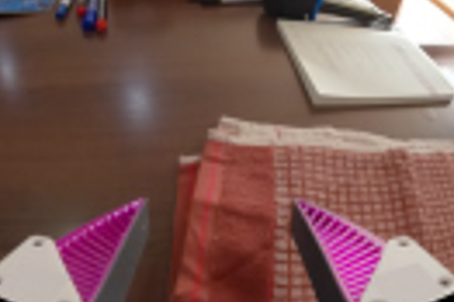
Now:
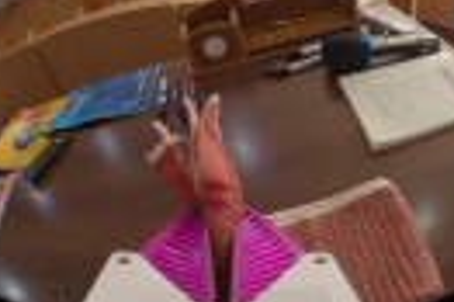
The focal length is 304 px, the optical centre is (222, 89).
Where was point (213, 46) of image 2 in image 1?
out of view
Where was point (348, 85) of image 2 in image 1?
[289, 30]
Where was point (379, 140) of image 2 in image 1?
[324, 93]
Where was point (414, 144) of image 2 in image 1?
[362, 109]
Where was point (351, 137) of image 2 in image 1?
[287, 83]
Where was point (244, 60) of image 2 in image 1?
out of view
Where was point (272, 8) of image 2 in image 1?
out of view
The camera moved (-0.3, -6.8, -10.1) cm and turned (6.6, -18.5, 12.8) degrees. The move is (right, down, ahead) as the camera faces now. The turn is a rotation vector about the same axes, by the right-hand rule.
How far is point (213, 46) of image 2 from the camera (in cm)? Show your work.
Match in image 1: out of view, so can't triangulate
Depth ≈ 65.3 cm
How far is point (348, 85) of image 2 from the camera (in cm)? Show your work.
Match in image 1: (289, 30)
Lens distortion: too large to triangulate
Depth ≈ 49.8 cm
